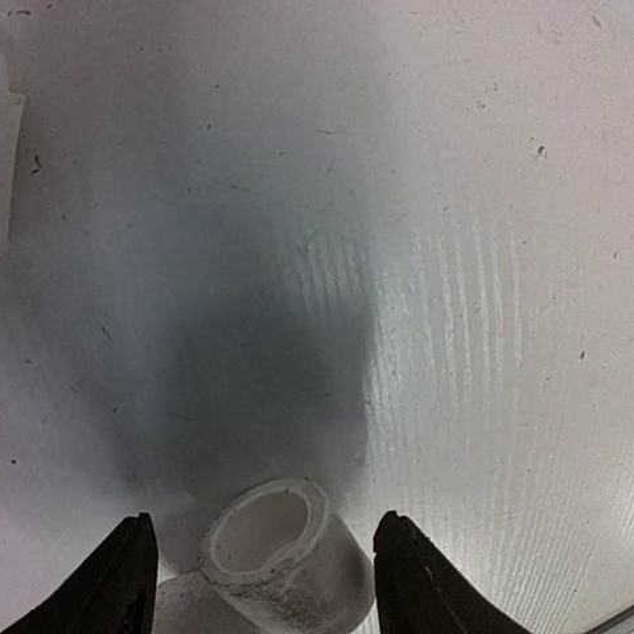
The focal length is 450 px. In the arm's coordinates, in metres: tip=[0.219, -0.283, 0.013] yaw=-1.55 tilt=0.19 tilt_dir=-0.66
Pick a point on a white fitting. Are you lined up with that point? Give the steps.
White fitting: at (284, 587)
Where the gripper would land: (273, 536)
Offset right in the picture ≈ 0.000 m
Offset up in the picture ≈ 0.001 m
Picture right, in the arm's axes = (cos(yaw), sin(yaw)) = (cos(-1.55), sin(-1.55)) = (0.021, -1.000)
Picture up, in the arm's axes = (-sin(yaw), cos(yaw)) = (1.000, 0.021)
Move = offset right × picture right + offset up × picture up = 0.000 × (0.021, -1.000) + 0.001 × (1.000, 0.021) = (0.001, 0.000) m
New position = tip + move = (0.219, -0.283) + (0.001, 0.000) = (0.220, -0.283) m
Length of the move = √(0.001² + 0.000²) = 0.001 m
Lined up (within 0.02 m)? 0.001 < 0.02, so yes
